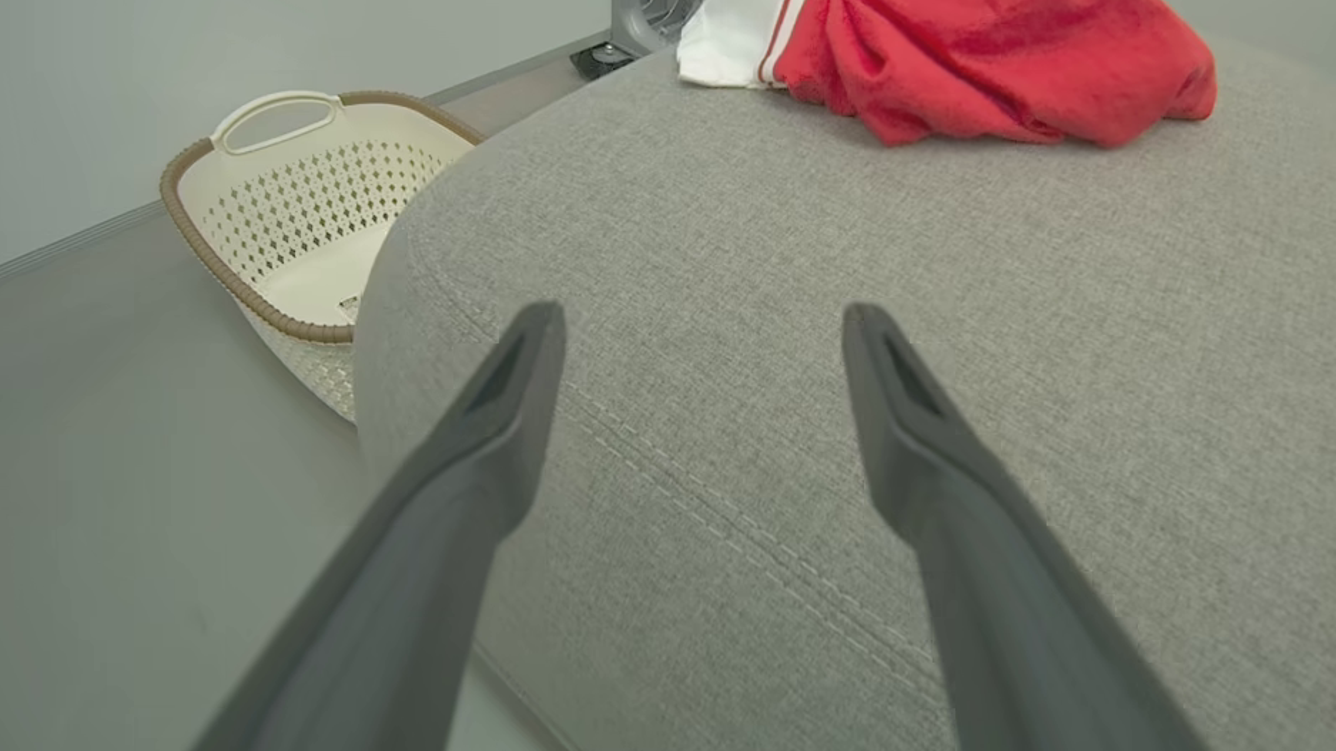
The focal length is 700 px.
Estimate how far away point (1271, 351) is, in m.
0.21
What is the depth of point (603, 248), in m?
0.25
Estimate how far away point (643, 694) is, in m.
0.21
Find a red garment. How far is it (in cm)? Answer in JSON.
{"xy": [1020, 47], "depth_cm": 27.0}
